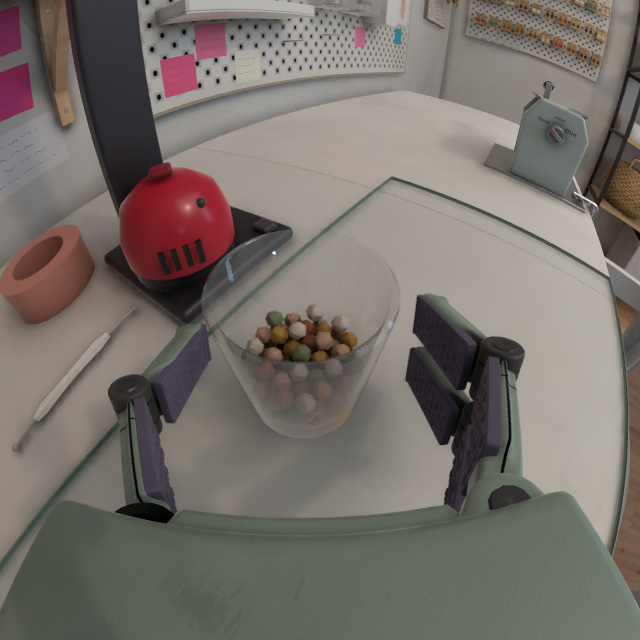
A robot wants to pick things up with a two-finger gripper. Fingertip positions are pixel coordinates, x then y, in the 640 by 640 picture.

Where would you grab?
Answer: [[63, 367], [82, 389]]

